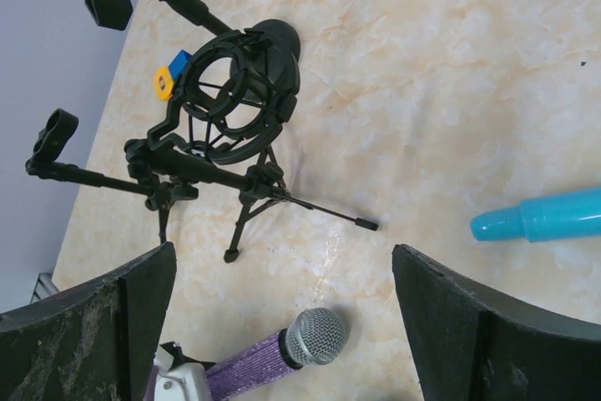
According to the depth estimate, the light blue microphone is 23.6cm from the camera.
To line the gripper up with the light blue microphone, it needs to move 19.0cm to the right.
